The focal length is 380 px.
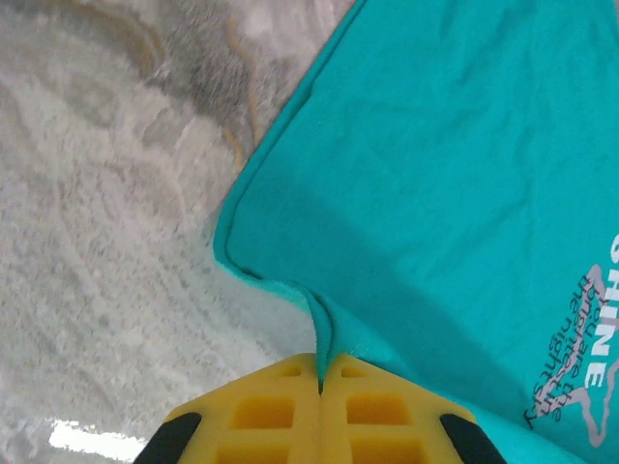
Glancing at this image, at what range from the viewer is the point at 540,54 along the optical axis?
10.18 inches

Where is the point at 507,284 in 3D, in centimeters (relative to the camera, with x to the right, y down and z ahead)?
(13.4, 3.6, 26.3)

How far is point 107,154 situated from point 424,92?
0.163 m

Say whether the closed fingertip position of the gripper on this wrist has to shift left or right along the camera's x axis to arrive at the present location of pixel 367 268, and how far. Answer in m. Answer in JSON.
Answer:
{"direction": "right", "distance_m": 0.027}

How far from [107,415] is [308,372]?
0.379 ft

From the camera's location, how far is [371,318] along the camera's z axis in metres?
0.209

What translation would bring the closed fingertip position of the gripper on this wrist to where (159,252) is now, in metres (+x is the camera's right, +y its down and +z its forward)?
(-0.064, -0.027, 0.060)

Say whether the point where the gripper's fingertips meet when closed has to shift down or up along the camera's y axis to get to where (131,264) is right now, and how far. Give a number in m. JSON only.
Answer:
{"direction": "up", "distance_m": 0.023}

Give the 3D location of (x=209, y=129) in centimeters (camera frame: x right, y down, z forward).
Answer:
(-4.4, -4.3, 15.8)

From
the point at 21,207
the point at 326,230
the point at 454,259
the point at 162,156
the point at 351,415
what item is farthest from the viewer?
the point at 454,259

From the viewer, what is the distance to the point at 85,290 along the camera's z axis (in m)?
0.142

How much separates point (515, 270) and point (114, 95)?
0.858ft

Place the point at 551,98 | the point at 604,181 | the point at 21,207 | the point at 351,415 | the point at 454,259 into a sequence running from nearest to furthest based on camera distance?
1. the point at 351,415
2. the point at 21,207
3. the point at 454,259
4. the point at 551,98
5. the point at 604,181

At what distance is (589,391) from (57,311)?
1.358 feet

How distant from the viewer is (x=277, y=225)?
0.177m

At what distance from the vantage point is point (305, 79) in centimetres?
17.7

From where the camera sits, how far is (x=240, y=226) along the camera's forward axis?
0.554 ft

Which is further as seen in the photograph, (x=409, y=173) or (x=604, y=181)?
(x=604, y=181)

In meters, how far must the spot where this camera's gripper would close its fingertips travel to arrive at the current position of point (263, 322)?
0.090

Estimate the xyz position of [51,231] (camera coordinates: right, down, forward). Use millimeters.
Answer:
(-94, 0, 135)

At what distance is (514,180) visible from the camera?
25.6 centimetres

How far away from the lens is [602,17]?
0.953 ft

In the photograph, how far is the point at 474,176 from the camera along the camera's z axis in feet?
0.776

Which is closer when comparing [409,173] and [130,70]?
[130,70]

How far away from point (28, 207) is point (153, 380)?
0.268 ft

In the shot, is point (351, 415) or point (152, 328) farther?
point (152, 328)

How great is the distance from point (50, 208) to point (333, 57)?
137mm
